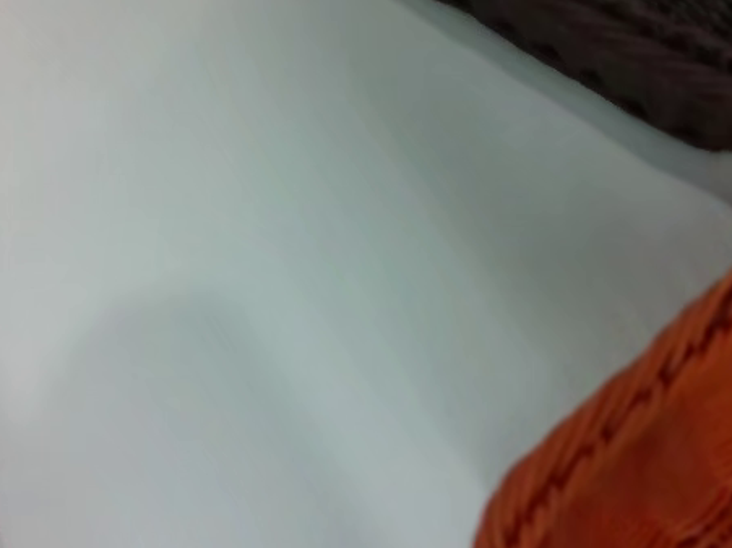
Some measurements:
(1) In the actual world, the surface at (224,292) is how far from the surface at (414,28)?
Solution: 5.6 in
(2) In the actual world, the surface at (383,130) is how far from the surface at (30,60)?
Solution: 6.5 in
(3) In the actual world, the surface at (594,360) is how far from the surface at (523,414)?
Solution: 1.3 in
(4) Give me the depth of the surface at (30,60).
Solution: 17.5 in
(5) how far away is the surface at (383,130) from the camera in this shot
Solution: 15.8 in
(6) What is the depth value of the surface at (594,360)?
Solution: 13.6 in
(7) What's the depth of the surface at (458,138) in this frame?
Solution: 15.5 in
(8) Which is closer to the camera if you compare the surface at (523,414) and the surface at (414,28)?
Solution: The surface at (523,414)
